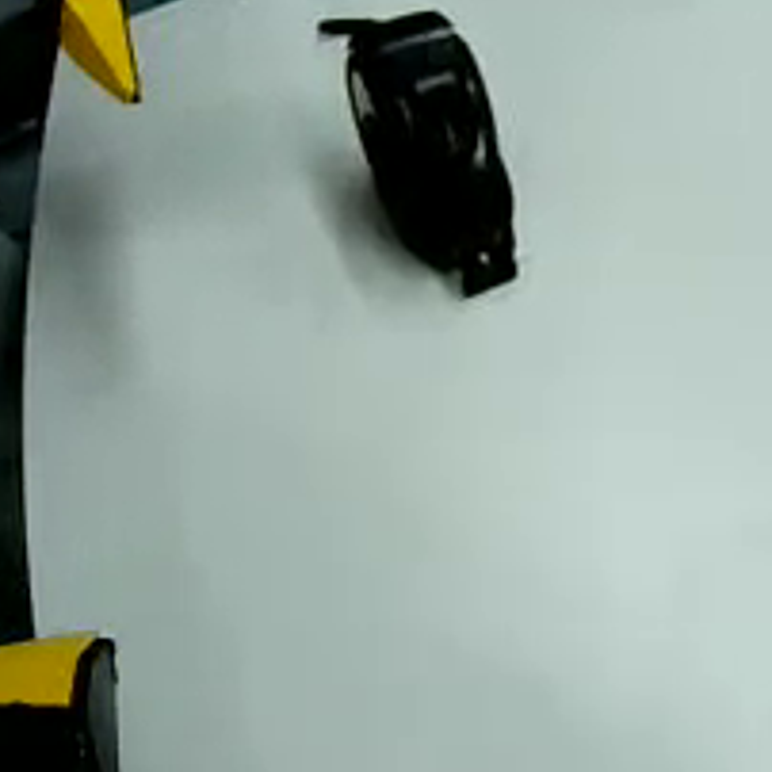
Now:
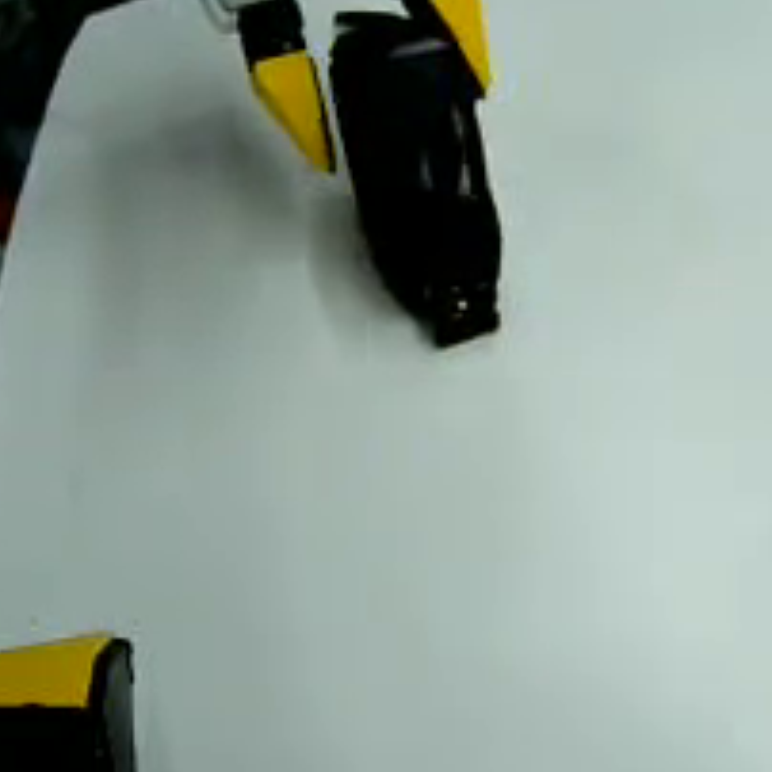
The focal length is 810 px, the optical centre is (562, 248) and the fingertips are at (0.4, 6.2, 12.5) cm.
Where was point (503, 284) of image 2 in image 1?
[518, 237]
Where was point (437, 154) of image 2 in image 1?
[458, 124]
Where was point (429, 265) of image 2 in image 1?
[453, 226]
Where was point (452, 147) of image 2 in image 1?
[469, 117]
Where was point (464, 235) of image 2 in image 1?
[481, 197]
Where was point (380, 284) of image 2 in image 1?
[402, 247]
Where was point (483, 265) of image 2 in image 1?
[499, 222]
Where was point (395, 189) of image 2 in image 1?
[411, 159]
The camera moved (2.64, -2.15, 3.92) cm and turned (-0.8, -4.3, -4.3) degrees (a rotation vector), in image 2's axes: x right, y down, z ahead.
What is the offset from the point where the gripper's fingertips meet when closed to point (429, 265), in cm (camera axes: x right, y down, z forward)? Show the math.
Match in image 1: (453, 226)
Lens distortion: small
Without the rotation = (453, 226) rotated by (0.8, 4.3, 4.3) degrees = (517, 209)
Parallax in x = 517 - 429 = 88 px
Pixels from centre = 517 - 562 = -45 px
Depth = (focal length * move right - pixels from centre * move ahead) / parallax = (810 * 2.64 - (-45) * 3.92) / 88 = (2138.4 - (-176.4)) / 88 = 2314.8 / 88 = 26.3 cm
Right of the camera = (x - centre x) * depth / focal length = (429 - 562) * 26.3 / 810 = -4.3 cm
Down from the camera = (y - centre y) * depth / focal length = (265 - 248) * 26.3 / 810 = 0.6 cm
From the fingertips = (right, down, depth) - fingertips = (-4.3, 0.6, 26.3) - (0.4, 6.2, 12.5) = (-4.7, -5.6, 13.8) cm
Would the fingertips close on that exact spot? no
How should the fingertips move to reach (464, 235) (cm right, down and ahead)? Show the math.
Match in image 1: (481, 197)
Lens distortion: small
Without the rotation = (481, 197) rotated by (0.8, 4.3, 4.3) degrees = (546, 182)
Parallax in x = 546 - 464 = 82 px
Pixels from centre = 546 - 562 = -16 px
Depth = (focal length * move right - pixels from centre * move ahead) / parallax = (810 * 2.64 - (-16) * 3.92) / 82 = (2138.4 - (-62.72)) / 82 = 2201.12 / 82 = 26.8 cm
Right of the camera = (x - centre x) * depth / focal length = (464 - 562) * 26.8 / 810 = -3.2 cm
Down from the camera = (y - centre y) * depth / focal length = (235 - 248) * 26.8 / 810 = -0.4 cm
From the fingertips = (right, down, depth) - fingertips = (-3.2, -0.4, 26.8) - (0.4, 6.2, 12.5) = (-3.6, -6.6, 14.3) cm
Would the fingertips close on that exact spot? no
